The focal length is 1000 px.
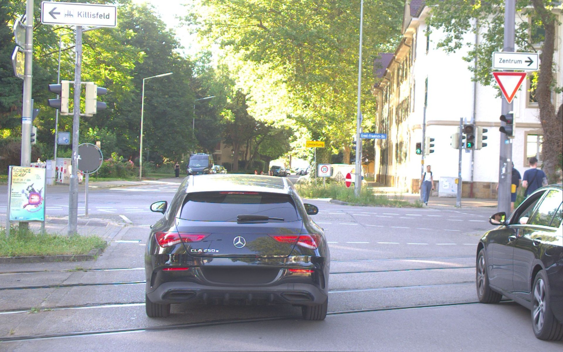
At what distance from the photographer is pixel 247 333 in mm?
9218

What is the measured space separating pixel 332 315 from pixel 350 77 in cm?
4992

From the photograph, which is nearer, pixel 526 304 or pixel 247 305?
pixel 247 305

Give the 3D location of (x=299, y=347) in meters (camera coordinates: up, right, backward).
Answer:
(-1.47, 0.17, -8.50)

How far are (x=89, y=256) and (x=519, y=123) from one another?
128 feet

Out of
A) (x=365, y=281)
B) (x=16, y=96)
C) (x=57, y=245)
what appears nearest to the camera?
(x=365, y=281)

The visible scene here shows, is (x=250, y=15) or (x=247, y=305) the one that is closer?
(x=247, y=305)

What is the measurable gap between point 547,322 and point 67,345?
4.32m

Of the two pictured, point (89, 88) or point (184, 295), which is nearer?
point (184, 295)

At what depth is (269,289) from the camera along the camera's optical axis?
28.7ft

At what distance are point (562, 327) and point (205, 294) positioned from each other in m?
3.06

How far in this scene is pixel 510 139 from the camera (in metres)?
50.9

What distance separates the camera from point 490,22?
137ft

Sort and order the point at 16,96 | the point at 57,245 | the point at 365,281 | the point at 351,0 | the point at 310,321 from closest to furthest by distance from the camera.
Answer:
the point at 310,321, the point at 365,281, the point at 57,245, the point at 16,96, the point at 351,0

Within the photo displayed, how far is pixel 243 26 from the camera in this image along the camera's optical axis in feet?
197

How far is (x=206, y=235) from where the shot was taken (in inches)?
345

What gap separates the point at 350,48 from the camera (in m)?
60.5

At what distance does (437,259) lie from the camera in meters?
17.4

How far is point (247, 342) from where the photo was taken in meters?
8.73

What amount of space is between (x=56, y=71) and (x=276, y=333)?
49264mm

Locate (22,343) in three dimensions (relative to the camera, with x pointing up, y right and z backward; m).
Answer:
(-1.44, -2.18, -8.52)

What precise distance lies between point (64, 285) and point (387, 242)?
9.15 meters

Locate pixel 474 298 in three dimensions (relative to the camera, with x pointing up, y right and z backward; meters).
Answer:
(-1.53, 2.38, -12.30)
